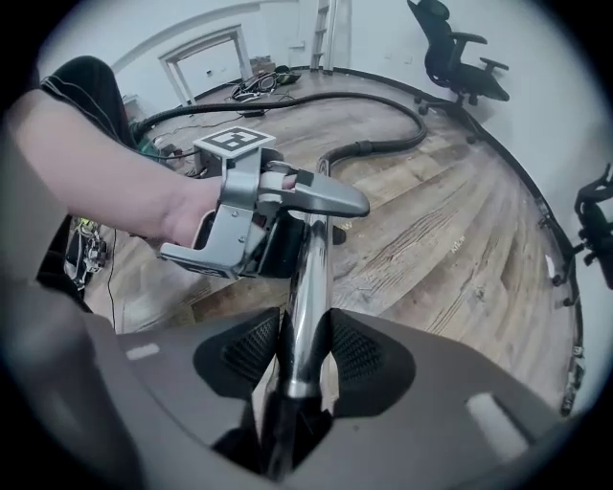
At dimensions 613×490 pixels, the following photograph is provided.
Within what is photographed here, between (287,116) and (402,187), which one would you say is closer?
(402,187)

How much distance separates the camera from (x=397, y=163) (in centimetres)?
41.0

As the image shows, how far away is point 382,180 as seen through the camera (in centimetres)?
37.8

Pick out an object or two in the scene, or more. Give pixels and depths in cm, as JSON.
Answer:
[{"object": "hose", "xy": [383, 144], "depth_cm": 41.5}]

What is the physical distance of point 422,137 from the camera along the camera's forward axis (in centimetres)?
47.9

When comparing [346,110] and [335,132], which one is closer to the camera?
[335,132]

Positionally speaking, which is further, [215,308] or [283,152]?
[283,152]

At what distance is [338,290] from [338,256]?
0.234ft

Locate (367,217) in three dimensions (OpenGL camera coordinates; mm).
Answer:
(146, 53, -331)

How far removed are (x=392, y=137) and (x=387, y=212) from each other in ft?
1.40

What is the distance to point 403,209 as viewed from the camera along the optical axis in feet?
1.10

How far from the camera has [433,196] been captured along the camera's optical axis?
34.7 cm

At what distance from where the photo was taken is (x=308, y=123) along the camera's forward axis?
0.55m

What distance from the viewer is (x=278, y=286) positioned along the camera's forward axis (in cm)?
28.0

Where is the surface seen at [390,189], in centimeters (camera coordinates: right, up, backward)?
(23.5, 13.9, -36.2)

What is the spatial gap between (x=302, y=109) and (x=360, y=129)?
38.3 cm

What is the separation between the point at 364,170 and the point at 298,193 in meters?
0.36

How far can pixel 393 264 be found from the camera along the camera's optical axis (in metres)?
0.28
